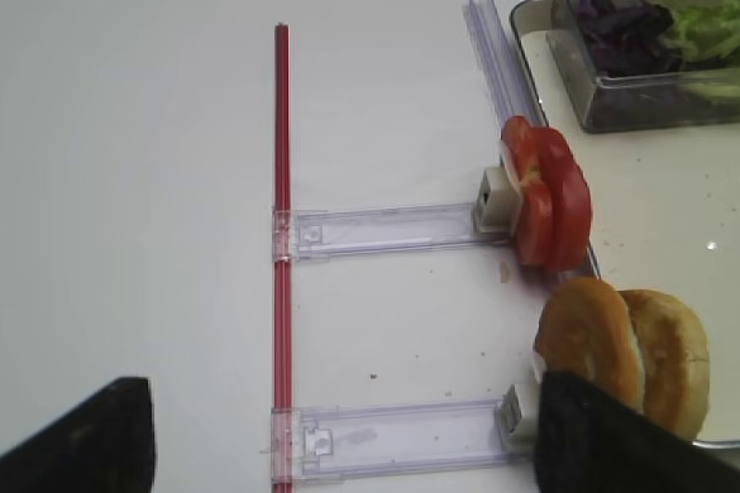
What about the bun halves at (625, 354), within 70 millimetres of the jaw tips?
no
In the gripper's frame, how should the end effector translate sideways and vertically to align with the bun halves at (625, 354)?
115 millimetres to the right, then 52 millimetres down
